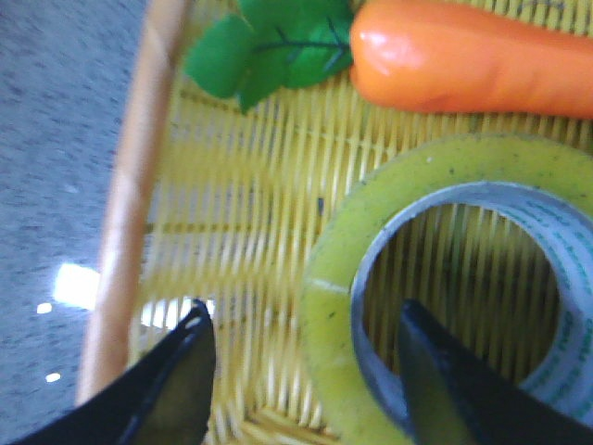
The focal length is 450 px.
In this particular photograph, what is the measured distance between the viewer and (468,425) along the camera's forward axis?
6.7cm

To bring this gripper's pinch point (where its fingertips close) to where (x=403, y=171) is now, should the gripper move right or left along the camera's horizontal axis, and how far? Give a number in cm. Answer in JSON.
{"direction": "right", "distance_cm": 3.2}

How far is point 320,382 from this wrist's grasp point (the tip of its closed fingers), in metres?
0.033

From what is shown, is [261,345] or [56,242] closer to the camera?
[261,345]

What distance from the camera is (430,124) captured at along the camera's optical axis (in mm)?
198

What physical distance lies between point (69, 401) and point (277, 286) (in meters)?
0.112

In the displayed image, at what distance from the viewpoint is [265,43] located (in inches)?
6.51

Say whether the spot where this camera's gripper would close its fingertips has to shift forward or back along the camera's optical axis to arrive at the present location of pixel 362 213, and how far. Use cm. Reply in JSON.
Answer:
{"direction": "forward", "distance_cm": 2.8}

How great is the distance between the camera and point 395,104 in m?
0.180

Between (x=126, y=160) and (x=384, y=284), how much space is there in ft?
0.369

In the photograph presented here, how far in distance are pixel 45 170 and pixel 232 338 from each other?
13.0 cm

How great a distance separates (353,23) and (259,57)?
0.040 m

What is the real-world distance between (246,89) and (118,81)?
9.2cm

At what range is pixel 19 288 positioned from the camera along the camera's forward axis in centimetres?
22.1

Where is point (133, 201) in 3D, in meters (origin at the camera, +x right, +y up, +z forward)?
(-0.054, 0.004, 0.148)

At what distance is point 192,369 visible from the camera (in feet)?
0.307

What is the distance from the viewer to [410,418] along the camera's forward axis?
104mm

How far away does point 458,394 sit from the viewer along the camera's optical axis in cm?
7.5

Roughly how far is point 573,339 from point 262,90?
14.6 cm

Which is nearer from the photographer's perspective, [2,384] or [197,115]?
[197,115]

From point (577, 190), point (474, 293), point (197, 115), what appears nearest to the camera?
point (577, 190)

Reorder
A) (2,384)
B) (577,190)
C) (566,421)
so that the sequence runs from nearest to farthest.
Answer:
1. (566,421)
2. (577,190)
3. (2,384)

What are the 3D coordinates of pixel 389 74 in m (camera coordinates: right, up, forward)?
(0.033, 0.052, 0.170)

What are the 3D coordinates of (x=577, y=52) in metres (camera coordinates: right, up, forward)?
(0.098, 0.056, 0.161)

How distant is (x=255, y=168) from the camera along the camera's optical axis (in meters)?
0.190

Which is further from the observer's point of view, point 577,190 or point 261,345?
point 261,345

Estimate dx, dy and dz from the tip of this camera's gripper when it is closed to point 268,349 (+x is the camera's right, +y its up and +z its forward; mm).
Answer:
(-14, -26, 75)
